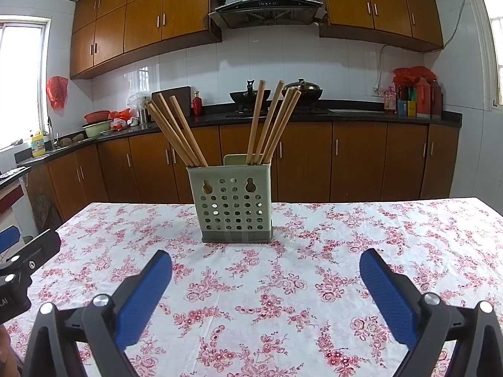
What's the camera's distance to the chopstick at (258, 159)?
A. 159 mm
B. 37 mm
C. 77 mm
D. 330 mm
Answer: D.
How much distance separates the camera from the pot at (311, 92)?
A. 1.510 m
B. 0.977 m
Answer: A.
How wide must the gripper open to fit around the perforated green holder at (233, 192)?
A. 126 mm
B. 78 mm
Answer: A.
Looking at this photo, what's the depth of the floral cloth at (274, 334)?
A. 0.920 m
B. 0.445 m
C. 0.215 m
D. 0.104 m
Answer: C.
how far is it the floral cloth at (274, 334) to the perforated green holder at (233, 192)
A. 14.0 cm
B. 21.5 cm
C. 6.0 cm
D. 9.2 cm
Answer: B.
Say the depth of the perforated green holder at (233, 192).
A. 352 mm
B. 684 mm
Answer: A.
